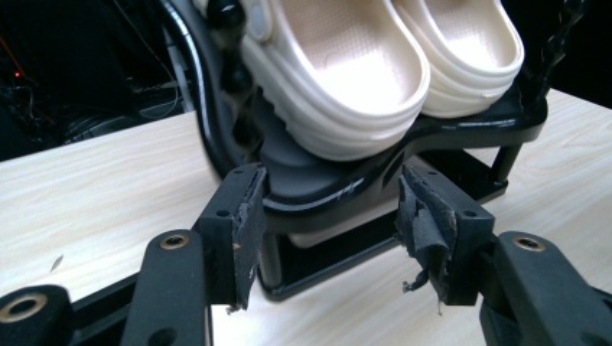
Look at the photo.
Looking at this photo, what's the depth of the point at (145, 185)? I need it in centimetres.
36.1
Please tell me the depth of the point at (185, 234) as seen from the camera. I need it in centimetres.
7.0
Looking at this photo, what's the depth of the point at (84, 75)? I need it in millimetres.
1515
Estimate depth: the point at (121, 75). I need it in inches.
59.8
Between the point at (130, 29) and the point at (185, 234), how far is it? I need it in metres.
2.021
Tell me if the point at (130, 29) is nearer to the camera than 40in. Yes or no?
No
